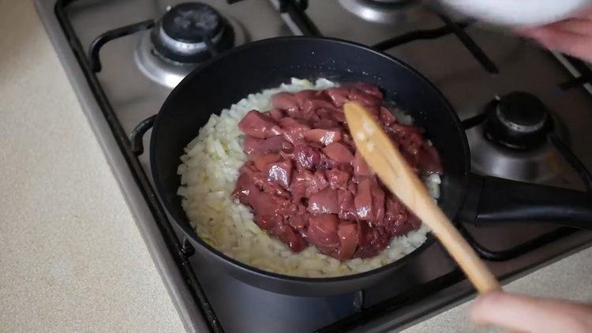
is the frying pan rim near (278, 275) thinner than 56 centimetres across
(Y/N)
Y
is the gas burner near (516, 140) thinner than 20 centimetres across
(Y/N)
Y
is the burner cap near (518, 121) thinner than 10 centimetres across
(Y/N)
Y
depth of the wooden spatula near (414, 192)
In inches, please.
33.1 inches
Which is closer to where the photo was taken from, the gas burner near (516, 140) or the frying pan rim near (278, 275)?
the frying pan rim
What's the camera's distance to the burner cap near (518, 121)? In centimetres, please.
99.0 centimetres
